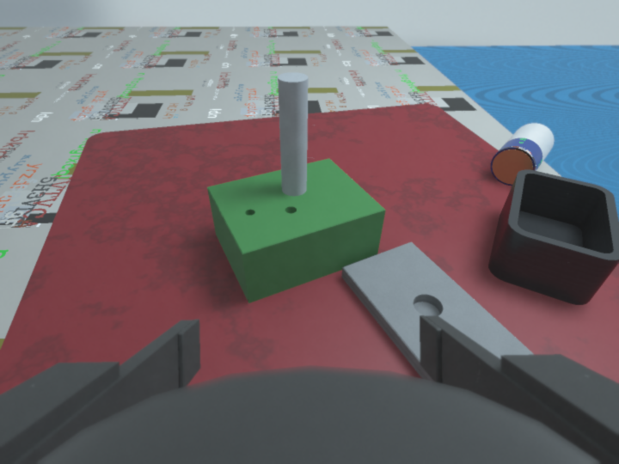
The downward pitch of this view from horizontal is 40°.
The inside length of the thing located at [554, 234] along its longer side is 7.1 centimetres.
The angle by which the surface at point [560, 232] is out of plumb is 90°.
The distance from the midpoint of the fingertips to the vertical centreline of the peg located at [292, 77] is 10.7 centimetres.
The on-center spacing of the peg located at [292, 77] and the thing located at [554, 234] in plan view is 16.3 centimetres.
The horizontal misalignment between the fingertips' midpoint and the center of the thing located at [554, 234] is 17.9 centimetres.
